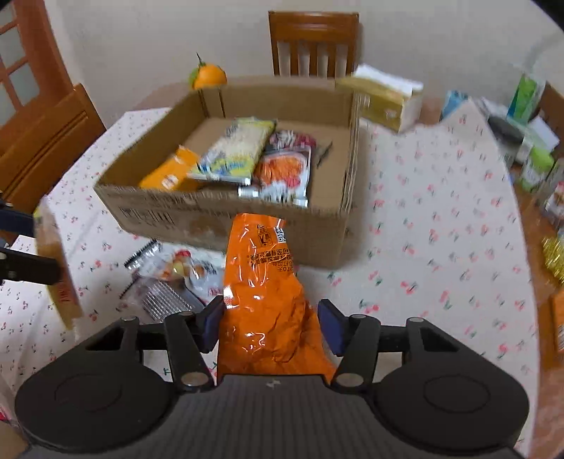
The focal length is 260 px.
Need the camera-distance difference: point (244, 173) minus point (134, 342). A rough figure will do.
19 cm.

Out of point (150, 60) and point (193, 246), which is closer in?
Point (193, 246).

Determine whether point (235, 43) is positioned farther from the camera than point (127, 322).
Yes.

